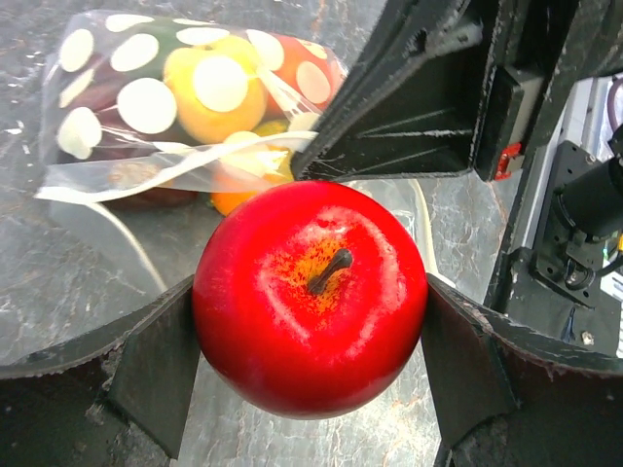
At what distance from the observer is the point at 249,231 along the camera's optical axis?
0.11 metres

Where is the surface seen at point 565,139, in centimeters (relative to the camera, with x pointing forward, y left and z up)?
(45.7, -30.1, 11.3)

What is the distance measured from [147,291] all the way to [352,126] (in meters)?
0.17

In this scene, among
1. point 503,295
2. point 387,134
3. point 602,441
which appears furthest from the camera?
point 503,295

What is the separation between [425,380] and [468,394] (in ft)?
0.64

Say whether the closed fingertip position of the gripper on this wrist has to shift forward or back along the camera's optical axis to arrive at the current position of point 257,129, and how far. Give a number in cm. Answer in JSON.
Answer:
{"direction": "forward", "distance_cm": 7.1}

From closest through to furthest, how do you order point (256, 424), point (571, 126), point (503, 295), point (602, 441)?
point (602, 441) < point (256, 424) < point (503, 295) < point (571, 126)

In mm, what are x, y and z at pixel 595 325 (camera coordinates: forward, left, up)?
(338, -250, -83)

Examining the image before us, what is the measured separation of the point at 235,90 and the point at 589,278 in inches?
13.92

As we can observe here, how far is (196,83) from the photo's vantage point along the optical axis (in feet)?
0.68

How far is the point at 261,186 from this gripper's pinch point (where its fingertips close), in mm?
57

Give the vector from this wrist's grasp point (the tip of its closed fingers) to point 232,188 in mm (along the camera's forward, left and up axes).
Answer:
(29, 38, 40)

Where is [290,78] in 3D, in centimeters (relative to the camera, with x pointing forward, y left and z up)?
(24.5, 1.7, 10.0)

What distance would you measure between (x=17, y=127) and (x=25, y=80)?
0.147ft

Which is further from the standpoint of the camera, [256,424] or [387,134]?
[256,424]

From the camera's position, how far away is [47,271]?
23.4 cm

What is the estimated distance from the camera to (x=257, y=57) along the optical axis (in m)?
0.22

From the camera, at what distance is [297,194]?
0.395ft

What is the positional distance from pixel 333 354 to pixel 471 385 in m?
0.04

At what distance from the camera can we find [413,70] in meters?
0.13

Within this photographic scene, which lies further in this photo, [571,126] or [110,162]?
[571,126]

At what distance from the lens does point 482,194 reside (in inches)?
14.74

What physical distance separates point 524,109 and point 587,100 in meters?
0.49

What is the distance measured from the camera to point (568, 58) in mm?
119

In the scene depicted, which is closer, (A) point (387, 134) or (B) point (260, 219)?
(B) point (260, 219)

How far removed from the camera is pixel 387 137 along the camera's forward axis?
16.1 centimetres

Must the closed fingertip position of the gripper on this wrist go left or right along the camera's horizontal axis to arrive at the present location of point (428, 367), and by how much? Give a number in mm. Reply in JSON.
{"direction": "right", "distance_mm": 41}
